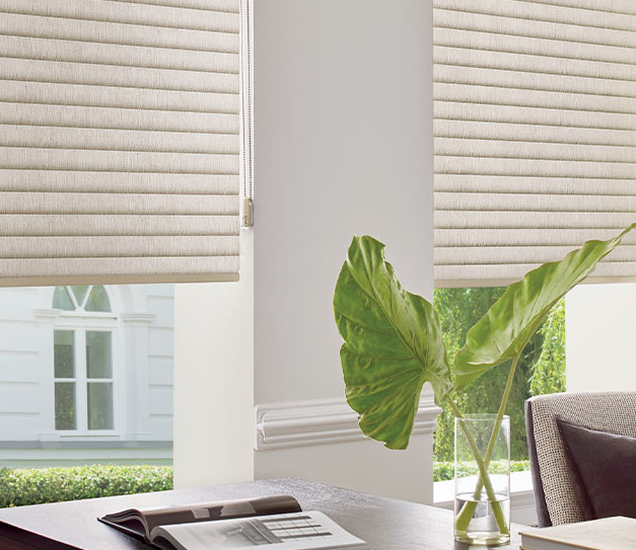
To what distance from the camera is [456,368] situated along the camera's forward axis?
1.75m

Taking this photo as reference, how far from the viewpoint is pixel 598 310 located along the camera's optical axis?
3.52 meters

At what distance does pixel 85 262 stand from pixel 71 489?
2.21 meters

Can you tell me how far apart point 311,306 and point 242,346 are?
19 centimetres

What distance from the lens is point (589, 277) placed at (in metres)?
3.32

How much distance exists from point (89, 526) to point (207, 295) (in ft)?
2.78

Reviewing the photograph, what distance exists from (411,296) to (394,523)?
45 centimetres

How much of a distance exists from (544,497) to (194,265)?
0.90 meters

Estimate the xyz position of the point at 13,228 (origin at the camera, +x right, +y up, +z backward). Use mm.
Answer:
(-625, 96, -2370)

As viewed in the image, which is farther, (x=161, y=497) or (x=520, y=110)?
(x=520, y=110)

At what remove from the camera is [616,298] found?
11.4 ft

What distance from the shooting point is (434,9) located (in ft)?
9.79

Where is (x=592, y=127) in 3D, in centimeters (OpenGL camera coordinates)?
(79, 43, -332)

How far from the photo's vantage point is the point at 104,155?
248 cm

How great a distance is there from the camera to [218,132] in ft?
8.58

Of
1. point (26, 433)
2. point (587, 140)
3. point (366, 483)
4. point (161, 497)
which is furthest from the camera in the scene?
point (26, 433)

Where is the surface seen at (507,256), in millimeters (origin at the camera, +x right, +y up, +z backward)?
(509, 49, -3106)

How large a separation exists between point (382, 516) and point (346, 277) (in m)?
0.50

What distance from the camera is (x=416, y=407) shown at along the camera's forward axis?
1762mm

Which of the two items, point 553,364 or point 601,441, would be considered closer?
point 601,441

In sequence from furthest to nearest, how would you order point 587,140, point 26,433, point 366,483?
point 26,433
point 587,140
point 366,483

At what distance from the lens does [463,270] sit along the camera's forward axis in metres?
3.01
